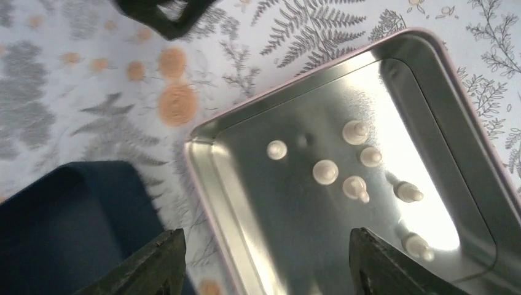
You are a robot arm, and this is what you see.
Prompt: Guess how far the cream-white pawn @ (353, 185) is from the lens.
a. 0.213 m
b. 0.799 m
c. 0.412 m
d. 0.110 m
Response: a

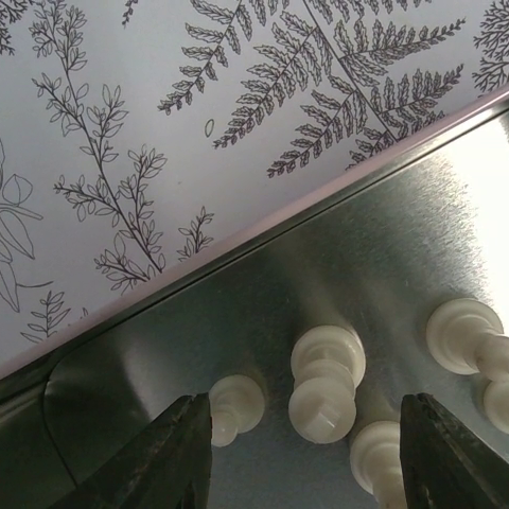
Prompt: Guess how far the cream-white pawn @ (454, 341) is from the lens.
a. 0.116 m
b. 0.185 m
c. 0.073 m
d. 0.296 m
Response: a

